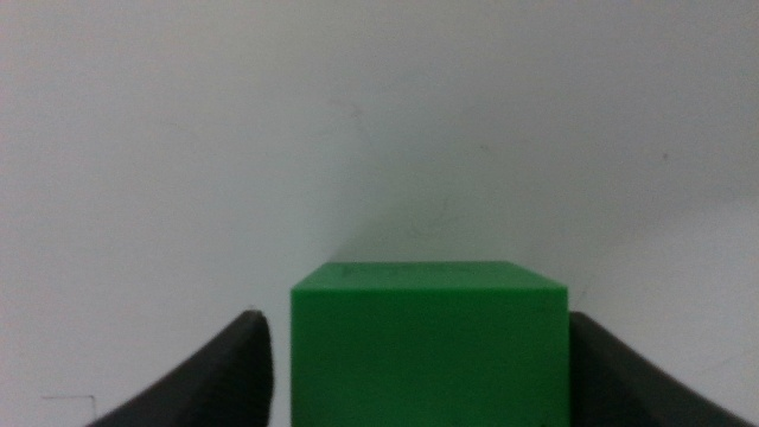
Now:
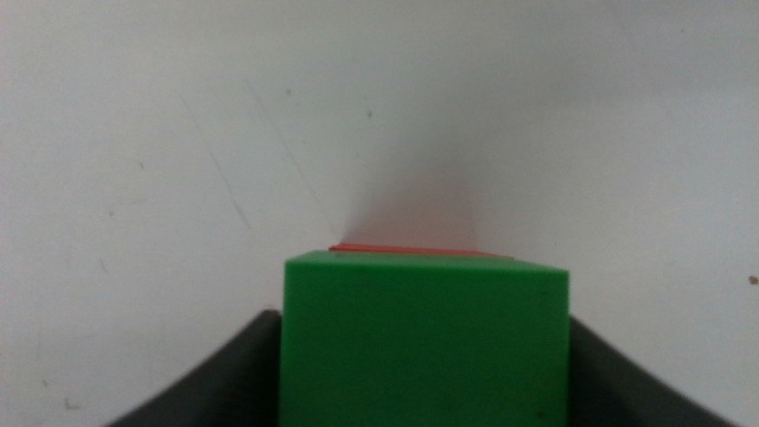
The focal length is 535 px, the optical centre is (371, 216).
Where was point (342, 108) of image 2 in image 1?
out of view
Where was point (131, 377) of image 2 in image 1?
out of view
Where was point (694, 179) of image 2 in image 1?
out of view
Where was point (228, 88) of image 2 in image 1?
out of view
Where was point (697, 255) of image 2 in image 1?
out of view
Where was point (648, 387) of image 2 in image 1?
on the gripper
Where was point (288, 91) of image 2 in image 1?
out of view
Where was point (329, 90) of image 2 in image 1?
out of view
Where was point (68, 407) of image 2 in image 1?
out of view
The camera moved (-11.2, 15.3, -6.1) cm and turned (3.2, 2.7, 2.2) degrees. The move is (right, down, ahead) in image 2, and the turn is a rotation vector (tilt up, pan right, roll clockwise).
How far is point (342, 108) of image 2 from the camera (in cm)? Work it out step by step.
Match in image 1: out of view, so can't triangulate
Depth by eye ~ 19.3 cm
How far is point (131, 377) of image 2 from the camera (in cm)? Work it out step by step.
Match in image 1: out of view, so can't triangulate
Depth by eye ~ 18.1 cm
